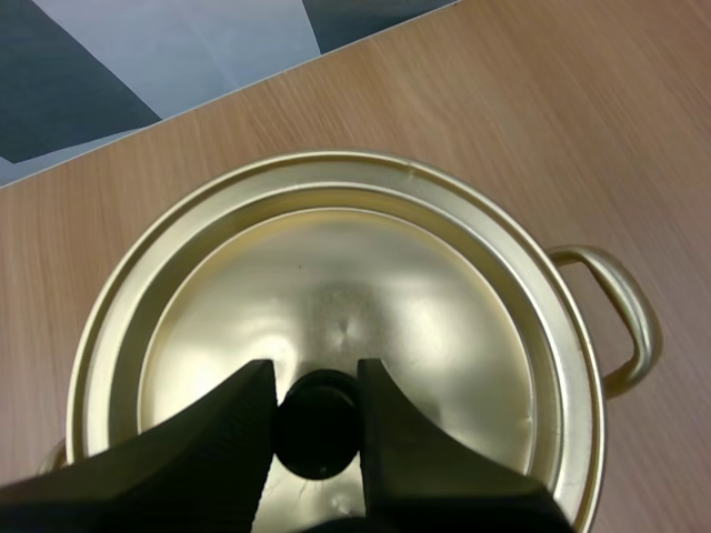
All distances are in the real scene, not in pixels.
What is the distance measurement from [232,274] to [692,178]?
0.810ft

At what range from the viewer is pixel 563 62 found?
268 millimetres

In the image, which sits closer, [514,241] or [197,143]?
[514,241]

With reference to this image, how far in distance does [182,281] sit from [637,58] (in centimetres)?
28.7

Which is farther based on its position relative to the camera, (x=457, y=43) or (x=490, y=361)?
(x=457, y=43)

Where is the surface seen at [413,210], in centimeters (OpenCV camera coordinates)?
(1.8, -1.9, 15.0)

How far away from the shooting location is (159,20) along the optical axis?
274 millimetres

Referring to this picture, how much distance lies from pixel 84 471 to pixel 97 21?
1.004 ft

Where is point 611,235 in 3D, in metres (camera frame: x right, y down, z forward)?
(0.135, -0.016, 0.233)

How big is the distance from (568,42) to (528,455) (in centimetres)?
25.4

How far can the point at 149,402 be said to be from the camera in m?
0.152

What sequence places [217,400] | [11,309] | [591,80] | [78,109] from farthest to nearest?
[78,109], [11,309], [591,80], [217,400]

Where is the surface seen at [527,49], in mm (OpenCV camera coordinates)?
(105, -139, 275)

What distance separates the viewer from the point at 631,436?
0.205 meters

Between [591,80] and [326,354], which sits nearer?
[326,354]

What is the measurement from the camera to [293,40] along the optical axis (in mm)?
299

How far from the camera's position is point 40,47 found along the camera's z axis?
28.4 cm

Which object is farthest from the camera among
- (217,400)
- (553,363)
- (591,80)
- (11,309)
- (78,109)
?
(78,109)

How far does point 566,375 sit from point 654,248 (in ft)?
0.452

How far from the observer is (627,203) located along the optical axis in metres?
0.237

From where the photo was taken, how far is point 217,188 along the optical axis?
0.151m

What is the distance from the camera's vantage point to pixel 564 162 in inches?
9.82

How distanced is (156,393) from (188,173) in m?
0.180
